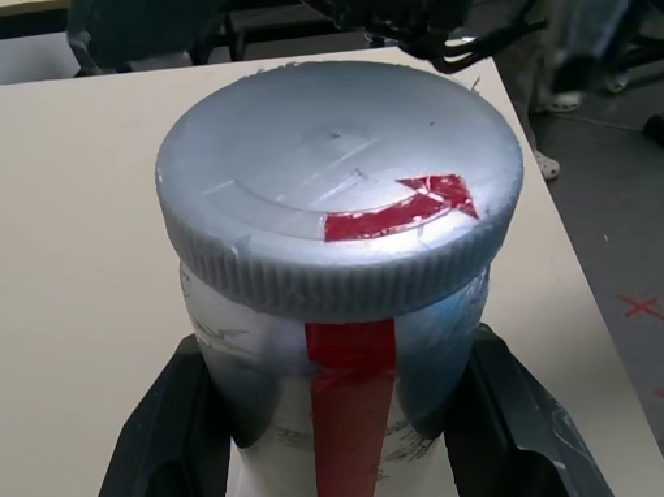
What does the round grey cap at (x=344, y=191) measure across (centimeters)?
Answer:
Side to side, the width of the round grey cap at (x=344, y=191) is about 4.9 centimeters.
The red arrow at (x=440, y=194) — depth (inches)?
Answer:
From where the picture was taken, the red arrow at (x=440, y=194) is about 2.6 inches away.
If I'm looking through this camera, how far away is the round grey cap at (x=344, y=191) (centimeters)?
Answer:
From the lens, the round grey cap at (x=344, y=191) is about 6.7 centimeters away.
